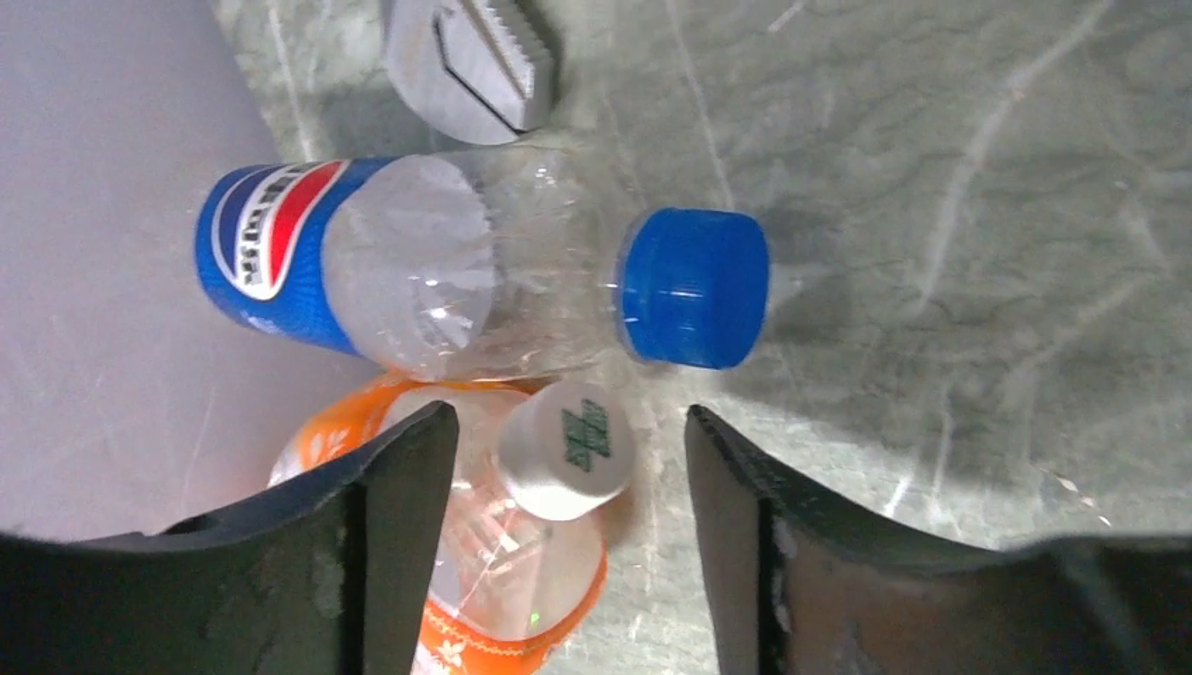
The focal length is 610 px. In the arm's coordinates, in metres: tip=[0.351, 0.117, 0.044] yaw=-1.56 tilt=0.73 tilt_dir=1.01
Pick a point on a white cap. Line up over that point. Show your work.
White cap: at (564, 449)
Spot straight below the gripper: (569, 412)
Error right in the picture ≈ 0.013 m
Error up in the picture ≈ 0.007 m, ignoring height (the point only appears below the landing spot because of the viewpoint)
Picture right, in the arm's axes = (cos(yaw), sin(yaw)) = (cos(-1.56), sin(-1.56)) = (0.011, -1.000)
Picture up, in the arm's axes = (-sin(yaw), cos(yaw)) = (1.000, 0.011)
Move = error right × picture right + error up × picture up = 0.013 × (0.011, -1.000) + 0.007 × (1.000, 0.011) = (0.007, -0.013) m
New position = tip + move = (0.351, 0.117) + (0.007, -0.013) = (0.358, 0.104) m
Length of the move = √(0.007² + (-0.013)²) = 0.015 m
Lined up before the move (within 0.02 m)? 0.015 < 0.02, so yes
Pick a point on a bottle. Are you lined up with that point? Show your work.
Bottle: at (465, 266)
Spot straight below the gripper: (569, 412)
Error right in the picture ≈ -0.017 m
Error up in the picture ≈ 0.039 m
Picture right, in the arm's axes = (cos(yaw), sin(yaw)) = (cos(-1.56), sin(-1.56)) = (0.011, -1.000)
Picture up, in the arm's axes = (-sin(yaw), cos(yaw)) = (1.000, 0.011)
Move = error right × picture right + error up × picture up = -0.017 × (0.011, -1.000) + 0.039 × (1.000, 0.011) = (0.039, 0.017) m
New position = tip + move = (0.351, 0.117) + (0.039, 0.017) = (0.390, 0.134) m
Length of the move = √(0.039² + 0.017²) = 0.043 m
Lined up (within 0.02 m)? 0.043 ≥ 0.02, so no
